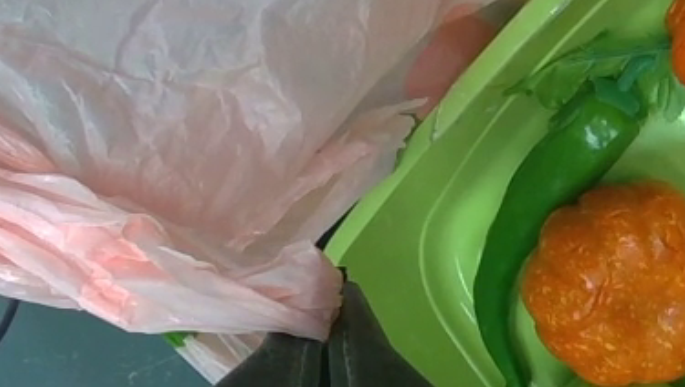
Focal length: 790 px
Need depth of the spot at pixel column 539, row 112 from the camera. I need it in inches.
12.4
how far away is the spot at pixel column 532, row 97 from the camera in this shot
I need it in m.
0.306
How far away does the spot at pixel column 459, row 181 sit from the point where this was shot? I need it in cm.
35.4
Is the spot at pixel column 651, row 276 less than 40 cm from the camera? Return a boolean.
True
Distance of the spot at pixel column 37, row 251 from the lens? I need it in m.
0.141
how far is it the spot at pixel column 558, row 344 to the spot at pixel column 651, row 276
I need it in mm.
43
